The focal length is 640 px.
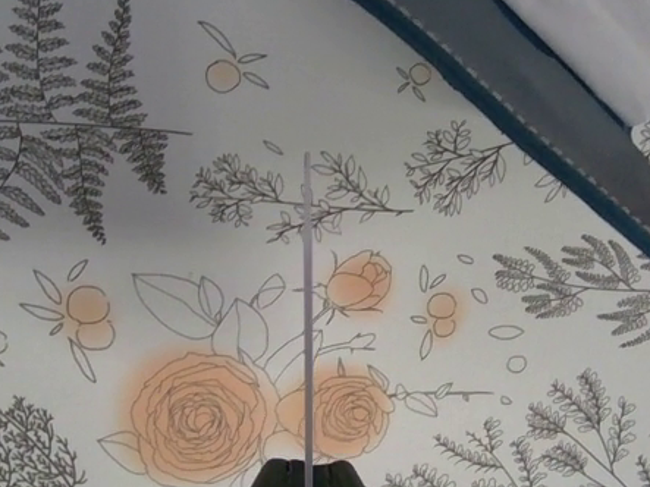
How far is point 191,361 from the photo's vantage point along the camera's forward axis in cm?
16.8

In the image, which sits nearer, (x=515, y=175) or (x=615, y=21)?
(x=615, y=21)

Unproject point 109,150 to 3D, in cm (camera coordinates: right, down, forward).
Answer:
(-5.3, -2.3, 15.4)

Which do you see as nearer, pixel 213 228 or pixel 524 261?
pixel 213 228

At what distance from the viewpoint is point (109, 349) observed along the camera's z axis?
0.532 feet

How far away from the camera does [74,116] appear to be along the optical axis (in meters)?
0.15

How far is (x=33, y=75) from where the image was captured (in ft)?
0.48

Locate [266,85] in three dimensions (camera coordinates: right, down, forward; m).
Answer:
(-0.015, -0.040, 0.161)

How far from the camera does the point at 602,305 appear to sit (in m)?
0.20

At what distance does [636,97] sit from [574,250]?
4.6 centimetres

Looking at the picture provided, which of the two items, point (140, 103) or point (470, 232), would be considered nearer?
point (140, 103)

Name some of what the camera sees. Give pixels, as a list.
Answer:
- white card [305, 310]

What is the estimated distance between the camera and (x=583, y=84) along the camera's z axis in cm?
17.3

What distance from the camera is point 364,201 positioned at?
0.17m

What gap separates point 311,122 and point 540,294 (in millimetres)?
86

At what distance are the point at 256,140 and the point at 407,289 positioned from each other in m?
0.06

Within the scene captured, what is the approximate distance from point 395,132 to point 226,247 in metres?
0.05

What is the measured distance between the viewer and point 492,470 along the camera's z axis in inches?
7.80
